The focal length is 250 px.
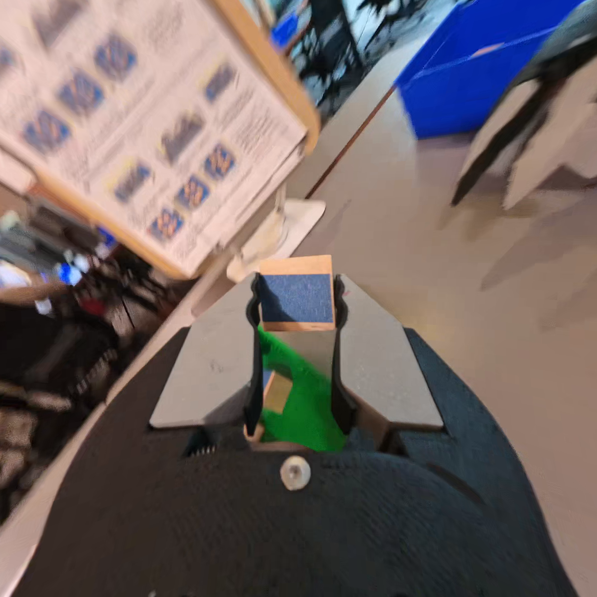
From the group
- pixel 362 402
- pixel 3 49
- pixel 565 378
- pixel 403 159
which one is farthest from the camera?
pixel 403 159

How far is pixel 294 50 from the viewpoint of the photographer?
10.115ft

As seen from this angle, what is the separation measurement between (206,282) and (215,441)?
58.0 centimetres

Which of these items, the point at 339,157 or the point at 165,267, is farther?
the point at 339,157

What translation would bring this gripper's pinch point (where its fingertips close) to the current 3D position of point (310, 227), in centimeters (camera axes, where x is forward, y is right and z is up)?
(32.7, 2.4, 12.2)

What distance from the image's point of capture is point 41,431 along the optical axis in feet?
6.66

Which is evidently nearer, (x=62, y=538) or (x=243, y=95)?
(x=62, y=538)

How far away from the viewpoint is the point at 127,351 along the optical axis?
2356 mm

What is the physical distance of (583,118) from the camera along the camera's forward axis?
0.497 feet

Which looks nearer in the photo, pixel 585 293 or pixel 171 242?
pixel 585 293

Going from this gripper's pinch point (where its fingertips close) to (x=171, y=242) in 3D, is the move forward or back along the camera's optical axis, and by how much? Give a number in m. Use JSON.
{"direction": "forward", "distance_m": 0.194}

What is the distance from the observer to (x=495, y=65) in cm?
30.7

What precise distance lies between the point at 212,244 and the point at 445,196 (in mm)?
335

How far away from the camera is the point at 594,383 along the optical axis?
0.599 feet

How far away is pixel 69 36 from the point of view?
271 mm

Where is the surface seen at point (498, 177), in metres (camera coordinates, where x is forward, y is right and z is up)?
(0.319, 0.254, 0.154)

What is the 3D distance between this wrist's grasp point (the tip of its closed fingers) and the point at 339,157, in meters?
0.53

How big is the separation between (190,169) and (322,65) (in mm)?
3038

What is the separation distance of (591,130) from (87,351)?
2.32m

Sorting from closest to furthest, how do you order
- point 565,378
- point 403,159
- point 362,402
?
1. point 362,402
2. point 565,378
3. point 403,159

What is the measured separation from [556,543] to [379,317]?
20.3 cm

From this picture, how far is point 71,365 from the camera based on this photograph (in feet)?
5.55

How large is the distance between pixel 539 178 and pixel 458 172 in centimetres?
22.6

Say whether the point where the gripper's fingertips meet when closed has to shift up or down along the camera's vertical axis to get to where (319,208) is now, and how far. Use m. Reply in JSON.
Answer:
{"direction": "up", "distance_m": 0.165}

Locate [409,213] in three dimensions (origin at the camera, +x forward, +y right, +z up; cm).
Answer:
(36.8, 16.3, 12.4)

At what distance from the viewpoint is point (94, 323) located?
180.1 cm

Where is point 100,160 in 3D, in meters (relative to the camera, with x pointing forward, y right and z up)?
(0.303, -0.240, 0.167)
